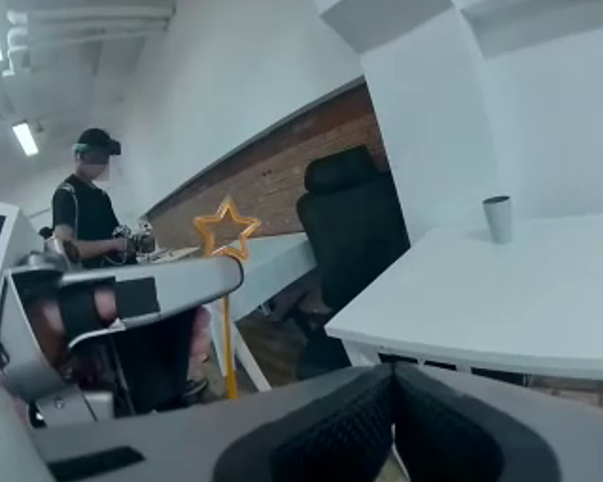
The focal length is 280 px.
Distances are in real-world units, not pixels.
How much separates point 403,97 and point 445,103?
159mm

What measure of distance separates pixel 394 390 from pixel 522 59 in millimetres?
1101

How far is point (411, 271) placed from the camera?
0.708 meters

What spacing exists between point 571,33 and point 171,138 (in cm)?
307.3

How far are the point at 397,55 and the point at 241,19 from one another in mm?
1148

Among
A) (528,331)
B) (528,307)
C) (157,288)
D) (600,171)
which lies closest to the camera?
(157,288)

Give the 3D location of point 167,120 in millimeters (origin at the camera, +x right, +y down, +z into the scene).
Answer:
(-1335, -1118, 2679)

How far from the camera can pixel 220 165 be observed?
7.968 ft

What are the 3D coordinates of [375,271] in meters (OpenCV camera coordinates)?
(0.316, 0.135, 1.222)

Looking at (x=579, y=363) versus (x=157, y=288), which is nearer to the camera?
(x=157, y=288)

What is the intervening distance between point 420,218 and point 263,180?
4.260 ft

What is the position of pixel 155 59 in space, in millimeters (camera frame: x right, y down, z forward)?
(-1535, -1715, 2567)

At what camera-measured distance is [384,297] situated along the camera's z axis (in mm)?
637

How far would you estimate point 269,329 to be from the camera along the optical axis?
2.402 m

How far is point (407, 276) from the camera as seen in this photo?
685mm

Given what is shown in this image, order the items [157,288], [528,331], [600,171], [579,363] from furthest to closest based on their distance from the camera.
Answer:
1. [600,171]
2. [528,331]
3. [579,363]
4. [157,288]

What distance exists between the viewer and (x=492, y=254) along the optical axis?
60.9 cm

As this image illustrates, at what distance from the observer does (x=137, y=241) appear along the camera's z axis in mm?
1648

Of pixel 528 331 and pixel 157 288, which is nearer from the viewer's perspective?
pixel 157 288

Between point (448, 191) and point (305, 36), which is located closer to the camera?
point (448, 191)

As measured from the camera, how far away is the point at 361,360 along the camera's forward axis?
0.634m

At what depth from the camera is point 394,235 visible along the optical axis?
1.170m

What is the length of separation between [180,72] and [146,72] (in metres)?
1.036
